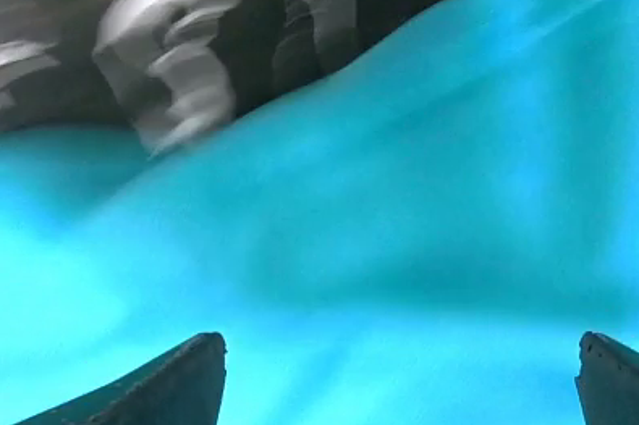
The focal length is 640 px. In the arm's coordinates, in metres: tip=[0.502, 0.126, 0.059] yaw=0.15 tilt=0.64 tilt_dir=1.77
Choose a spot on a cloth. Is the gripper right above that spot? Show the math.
Cloth: pixel (583, 147)
Spot straight below the gripper: (404, 297)
Gap right in the picture ≈ 0.051 m
Gap up in the picture ≈ 0.044 m
Picture right, in the arm's axes = (cos(yaw), sin(yaw)) = (cos(0.15), sin(0.15)) = (0.989, 0.149)
Picture up, in the arm's axes = (-sin(yaw), cos(yaw)) = (-0.149, 0.989)
Move = gap right × picture right + gap up × picture up = 0.051 × (0.989, 0.149) + 0.044 × (-0.149, 0.989) = (0.044, 0.051) m
Goal = tip + move = (0.502, 0.126) + (0.044, 0.051) = (0.546, 0.177) m
Length of the move = √(0.044² + 0.051²) = 0.067 m
Lined up (within 0.02 m)? 0.067 ≥ 0.02, so no
